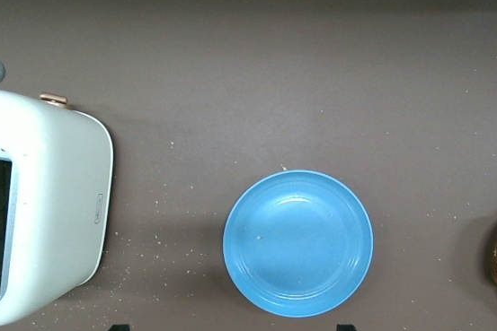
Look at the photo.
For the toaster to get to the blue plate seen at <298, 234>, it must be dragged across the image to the right.
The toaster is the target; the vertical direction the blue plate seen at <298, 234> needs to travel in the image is up.
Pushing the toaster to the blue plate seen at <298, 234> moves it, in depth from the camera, farther
